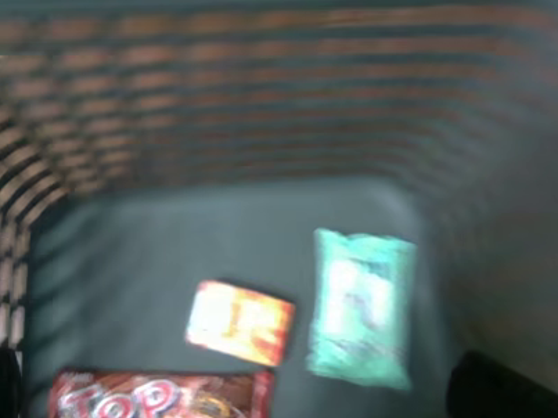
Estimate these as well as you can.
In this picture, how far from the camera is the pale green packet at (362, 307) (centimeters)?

39.0

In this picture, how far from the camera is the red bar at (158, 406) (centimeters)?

34.1

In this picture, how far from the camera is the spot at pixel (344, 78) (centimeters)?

30.0

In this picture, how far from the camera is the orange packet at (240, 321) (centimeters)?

37.2

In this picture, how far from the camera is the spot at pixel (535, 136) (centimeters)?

30.7

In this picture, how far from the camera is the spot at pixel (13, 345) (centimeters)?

33.0

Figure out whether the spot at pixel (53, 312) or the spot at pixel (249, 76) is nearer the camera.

spot at pixel (249, 76)

